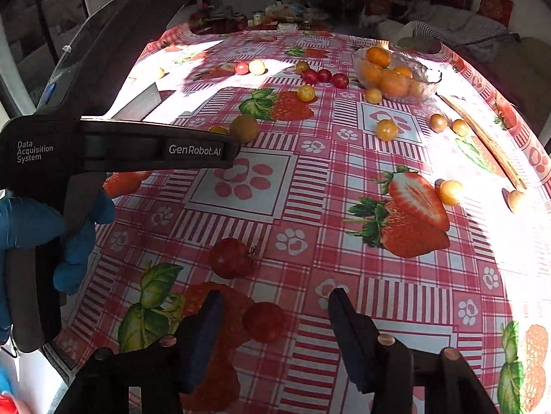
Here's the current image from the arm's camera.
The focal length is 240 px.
Compared with the orange fruit at pixel (378, 56), the pale round fruit at pixel (244, 127) sits to the left in the photo.
To reach the orange fruit at pixel (378, 56), the red cherry tomato at pixel (263, 320) would have to move horizontally in the image, toward the right.
Looking at the image, the pale round fruit at pixel (244, 127) is positioned relative to the red cherry tomato at pixel (263, 320) in this vertical direction: up.
The vertical direction in the picture that takes the red cherry tomato at pixel (263, 320) to the orange fruit at pixel (378, 56) is up.
